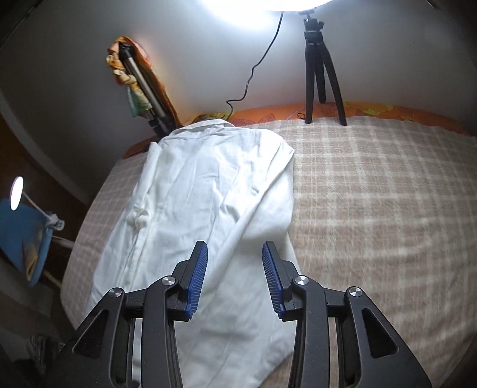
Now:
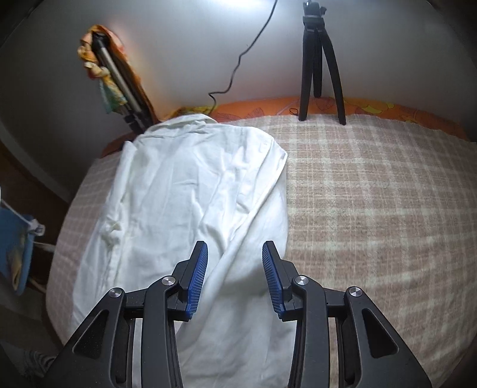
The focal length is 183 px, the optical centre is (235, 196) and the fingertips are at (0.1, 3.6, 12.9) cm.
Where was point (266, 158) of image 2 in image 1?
[276, 154]
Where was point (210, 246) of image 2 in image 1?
[228, 221]
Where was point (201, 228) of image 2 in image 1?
[222, 208]
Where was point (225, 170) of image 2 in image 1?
[242, 164]
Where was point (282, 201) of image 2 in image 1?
[289, 185]
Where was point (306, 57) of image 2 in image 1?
[309, 67]
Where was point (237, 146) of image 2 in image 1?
[252, 145]
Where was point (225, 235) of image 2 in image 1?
[242, 212]
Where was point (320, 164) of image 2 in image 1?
[322, 158]
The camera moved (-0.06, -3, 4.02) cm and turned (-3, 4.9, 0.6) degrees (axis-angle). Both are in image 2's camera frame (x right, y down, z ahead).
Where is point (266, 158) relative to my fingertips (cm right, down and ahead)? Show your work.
In image 1: (276, 154)
Lens distortion: too large to triangulate
Depth by eye ≈ 22.3 cm
Right of the camera = (x − centre x) × depth ÷ focal length = (266 − 235) × 22.3 ÷ 183 = 3.8 cm
Down from the camera = (y − centre y) × depth ÷ focal length = (158 − 196) × 22.3 ÷ 183 = -4.6 cm
Offset = (right, down, depth) − fingertips = (3.8, -4.6, 22.3) − (0.1, 3.6, 12.9) = (3.7, -8.2, 9.4) cm
If I closed now, would that point be between the fingertips? no
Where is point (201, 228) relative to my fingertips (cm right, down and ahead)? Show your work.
In image 1: (222, 208)
Lens distortion: small
With the camera's turn undone = (222, 208) rotated by (3, -4.9, -0.6) degrees = (206, 199)
Disparity in y = 199 − 228 = -29 px
Pixels from centre = 199 − 196 = 3 px
Depth = (focal length × move down − pixels from centre × move ahead) ÷ disparity = (183 × (-3) − 3 × 4.02) ÷ (-29) = (-549 − 12.06) ÷ (-29) = -561.06 ÷ (-29) = 19.3 cm
Right of the camera = (x − centre x) × depth ÷ focal length = (201 − 235) × 19.3 ÷ 183 = -3.6 cm
Down from the camera = (y − centre y) × depth ÷ focal length = (228 − 196) × 19.3 ÷ 183 = 3.4 cm
Offset = (right, down, depth) − fingertips = (-3.6, 3.4, 19.3) − (0.1, 3.6, 12.9) = (-3.7, -0.2, 6.4) cm
If I closed now, would that point be between the fingertips? no
